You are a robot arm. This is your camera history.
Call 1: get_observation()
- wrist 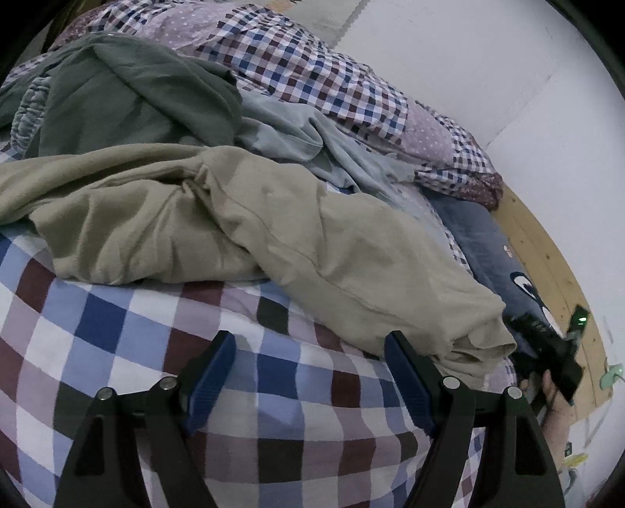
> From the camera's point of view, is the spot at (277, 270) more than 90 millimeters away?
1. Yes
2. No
1
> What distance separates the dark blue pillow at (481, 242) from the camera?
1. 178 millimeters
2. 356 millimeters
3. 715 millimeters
3
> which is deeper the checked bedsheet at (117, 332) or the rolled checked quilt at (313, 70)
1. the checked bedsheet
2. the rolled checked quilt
2
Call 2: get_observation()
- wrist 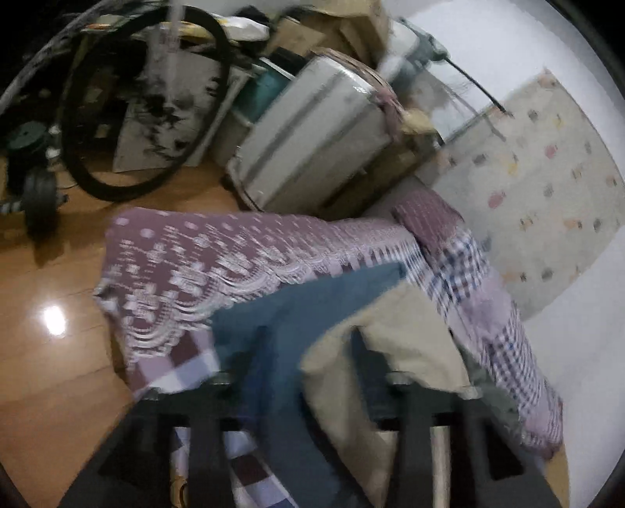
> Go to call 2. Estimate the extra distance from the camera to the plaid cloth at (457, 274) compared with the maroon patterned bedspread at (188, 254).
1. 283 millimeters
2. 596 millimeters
2
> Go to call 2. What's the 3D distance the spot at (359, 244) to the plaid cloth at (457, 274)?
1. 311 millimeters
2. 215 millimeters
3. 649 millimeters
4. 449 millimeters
3
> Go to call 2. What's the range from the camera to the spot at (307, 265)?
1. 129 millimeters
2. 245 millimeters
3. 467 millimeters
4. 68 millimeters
2
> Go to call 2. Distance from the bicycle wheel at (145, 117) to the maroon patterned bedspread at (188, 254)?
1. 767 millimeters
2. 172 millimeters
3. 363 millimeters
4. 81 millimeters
1
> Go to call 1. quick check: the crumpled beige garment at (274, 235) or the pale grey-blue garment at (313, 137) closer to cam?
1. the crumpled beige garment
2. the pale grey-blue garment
1
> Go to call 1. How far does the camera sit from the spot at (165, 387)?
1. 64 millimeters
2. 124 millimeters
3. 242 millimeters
1
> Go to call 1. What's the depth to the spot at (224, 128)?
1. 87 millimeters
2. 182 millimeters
2
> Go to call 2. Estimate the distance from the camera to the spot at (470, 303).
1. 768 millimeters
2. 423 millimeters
1
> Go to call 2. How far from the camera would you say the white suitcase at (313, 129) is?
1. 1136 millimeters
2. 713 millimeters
2
